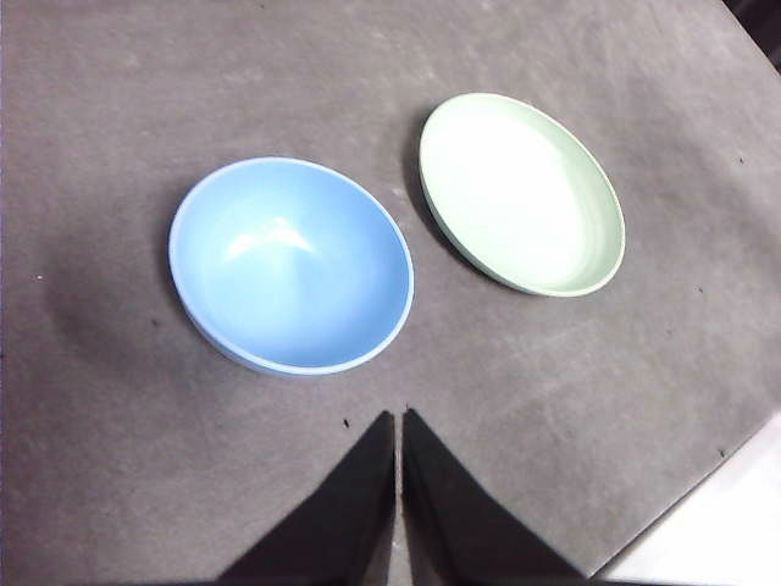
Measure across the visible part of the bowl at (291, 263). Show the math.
Physical span ~ 14.0 cm
Opposite edges: (170, 266), (411, 266)
Span in pixels = 411 - 170 = 241 px
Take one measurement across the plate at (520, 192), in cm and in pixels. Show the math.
Physical span ~ 20.2 cm
Opposite edges: (433, 110), (606, 284)
Span in pixels = sqrt((606 - 433)**2 + (284 - 110)**2) = 245 px
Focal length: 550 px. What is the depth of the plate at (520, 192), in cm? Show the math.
Depth = focal length * physical span / span in pixels = 550 * 20.2 / 245 = 45.3 cm
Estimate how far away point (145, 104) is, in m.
0.376
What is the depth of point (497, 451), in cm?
37.0
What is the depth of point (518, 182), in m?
0.498
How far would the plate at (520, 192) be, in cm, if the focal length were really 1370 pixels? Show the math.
Depth = focal length * physical span / span in pixels = 1370 * 20.2 / 245 = 113.0 cm
